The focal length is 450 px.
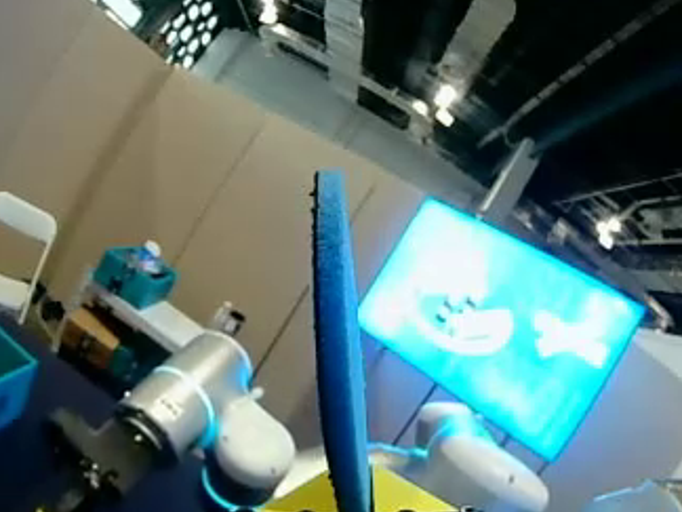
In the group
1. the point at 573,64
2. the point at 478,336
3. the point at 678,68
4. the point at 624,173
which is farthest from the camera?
the point at 624,173

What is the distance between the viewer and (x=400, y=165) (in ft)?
24.598

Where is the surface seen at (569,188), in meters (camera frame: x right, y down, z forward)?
(3.502, -1.103, 6.196)

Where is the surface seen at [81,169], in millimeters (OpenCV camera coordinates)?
(-1684, -589, 2504)

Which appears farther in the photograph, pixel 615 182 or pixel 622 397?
pixel 615 182

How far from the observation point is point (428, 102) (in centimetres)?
684.4

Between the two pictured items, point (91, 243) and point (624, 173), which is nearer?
point (91, 243)

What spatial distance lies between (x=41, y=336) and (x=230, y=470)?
8.508ft

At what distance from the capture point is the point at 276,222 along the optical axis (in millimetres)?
2398

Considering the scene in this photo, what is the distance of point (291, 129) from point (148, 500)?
6.887 ft

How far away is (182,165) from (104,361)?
126.3 centimetres

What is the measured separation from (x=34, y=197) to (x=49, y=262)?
1.719 ft

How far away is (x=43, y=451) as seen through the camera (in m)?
0.669

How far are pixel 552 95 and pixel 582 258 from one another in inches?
133.23

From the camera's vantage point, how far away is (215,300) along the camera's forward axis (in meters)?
2.389

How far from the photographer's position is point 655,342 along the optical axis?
8.550 feet

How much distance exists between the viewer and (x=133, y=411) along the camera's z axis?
0.416 meters

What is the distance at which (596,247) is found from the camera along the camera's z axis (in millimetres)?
6947

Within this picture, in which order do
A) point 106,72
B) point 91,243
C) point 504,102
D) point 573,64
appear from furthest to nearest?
point 504,102 > point 573,64 > point 91,243 > point 106,72

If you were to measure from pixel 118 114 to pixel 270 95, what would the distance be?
5.501 metres

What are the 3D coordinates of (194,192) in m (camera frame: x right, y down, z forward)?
(-0.854, -0.377, 2.493)

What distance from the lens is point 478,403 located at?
60.78 inches

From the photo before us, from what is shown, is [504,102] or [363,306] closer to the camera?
[363,306]
